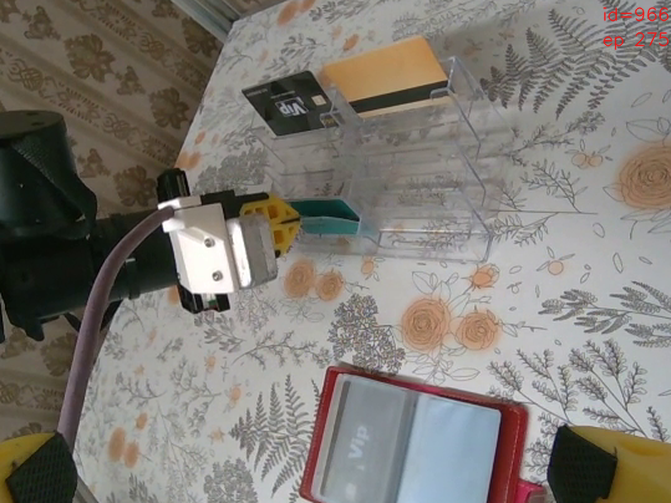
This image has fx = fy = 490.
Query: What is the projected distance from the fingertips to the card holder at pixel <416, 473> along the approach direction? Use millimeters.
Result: 161 mm
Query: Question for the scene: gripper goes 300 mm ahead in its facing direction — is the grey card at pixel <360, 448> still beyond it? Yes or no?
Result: no
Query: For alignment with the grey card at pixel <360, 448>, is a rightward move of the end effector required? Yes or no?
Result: yes
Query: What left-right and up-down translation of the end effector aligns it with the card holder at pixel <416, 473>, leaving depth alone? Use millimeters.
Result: 72 mm to the right, 186 mm down
